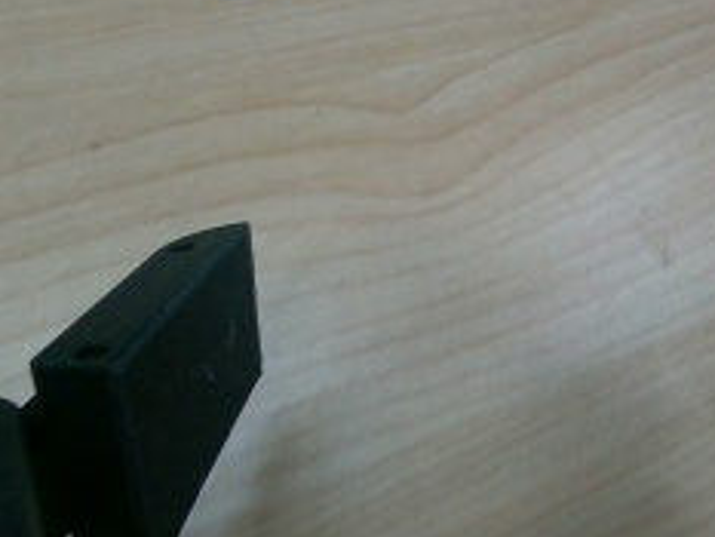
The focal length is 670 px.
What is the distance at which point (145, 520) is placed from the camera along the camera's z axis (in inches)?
2.87

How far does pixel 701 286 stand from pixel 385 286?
64mm

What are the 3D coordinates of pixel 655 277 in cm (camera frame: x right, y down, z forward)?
(6.1, 0.2, 12.9)

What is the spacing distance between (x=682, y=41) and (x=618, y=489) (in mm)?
121

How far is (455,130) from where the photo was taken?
5.96 inches

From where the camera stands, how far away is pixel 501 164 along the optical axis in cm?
14.6

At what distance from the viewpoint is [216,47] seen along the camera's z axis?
16.8 centimetres

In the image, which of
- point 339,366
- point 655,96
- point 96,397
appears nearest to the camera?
point 96,397

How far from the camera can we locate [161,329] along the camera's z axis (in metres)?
0.075

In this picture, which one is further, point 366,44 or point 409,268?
point 366,44

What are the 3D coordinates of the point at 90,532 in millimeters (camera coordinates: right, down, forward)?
(-27, 27, 74)

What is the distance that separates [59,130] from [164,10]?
4.4 cm

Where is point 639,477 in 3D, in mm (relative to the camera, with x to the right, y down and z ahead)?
(48, 36, 109)

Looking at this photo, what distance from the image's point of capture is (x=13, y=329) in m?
0.130

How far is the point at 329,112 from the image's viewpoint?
156mm

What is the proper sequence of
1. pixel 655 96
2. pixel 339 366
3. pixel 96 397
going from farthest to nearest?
pixel 655 96, pixel 339 366, pixel 96 397

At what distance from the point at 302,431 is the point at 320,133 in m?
0.068

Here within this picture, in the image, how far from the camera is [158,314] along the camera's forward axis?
76 millimetres

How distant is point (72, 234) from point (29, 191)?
0.015 metres

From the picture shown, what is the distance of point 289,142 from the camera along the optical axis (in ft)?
0.496

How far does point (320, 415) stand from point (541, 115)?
0.285ft

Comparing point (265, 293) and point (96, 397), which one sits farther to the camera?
point (265, 293)

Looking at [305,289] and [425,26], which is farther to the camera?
[425,26]
